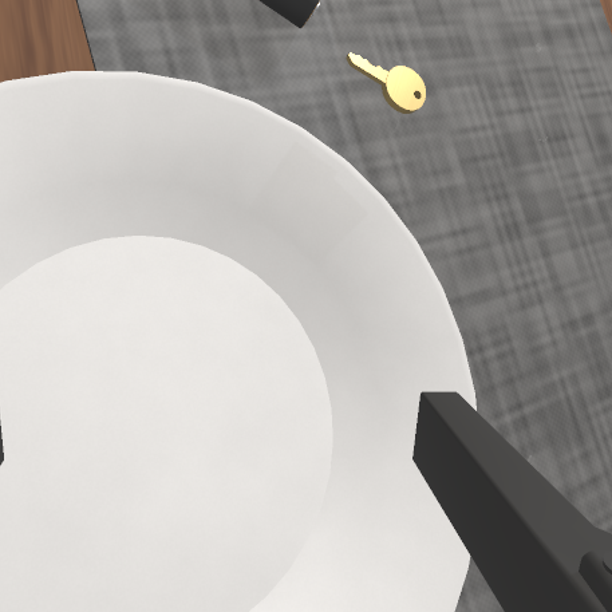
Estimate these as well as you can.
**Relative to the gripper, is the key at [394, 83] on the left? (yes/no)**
No

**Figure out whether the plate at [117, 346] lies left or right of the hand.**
Left

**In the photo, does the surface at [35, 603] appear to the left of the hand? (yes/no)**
Yes

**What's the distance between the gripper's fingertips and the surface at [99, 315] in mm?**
83 millimeters

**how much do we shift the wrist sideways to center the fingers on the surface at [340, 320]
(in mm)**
47 millimeters to the right

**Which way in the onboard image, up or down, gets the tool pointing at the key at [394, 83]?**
Up

